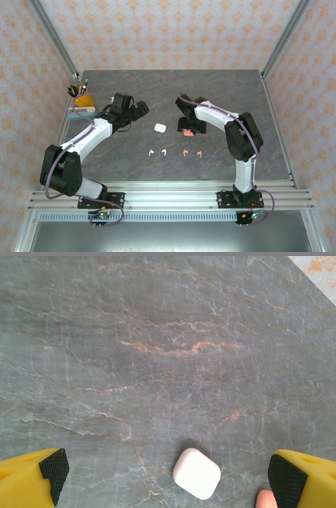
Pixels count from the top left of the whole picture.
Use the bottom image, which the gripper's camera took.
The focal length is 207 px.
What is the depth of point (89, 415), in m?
0.202
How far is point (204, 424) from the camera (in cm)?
26.7
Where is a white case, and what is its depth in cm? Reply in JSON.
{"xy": [197, 473], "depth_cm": 23.1}
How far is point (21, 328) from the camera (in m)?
0.181
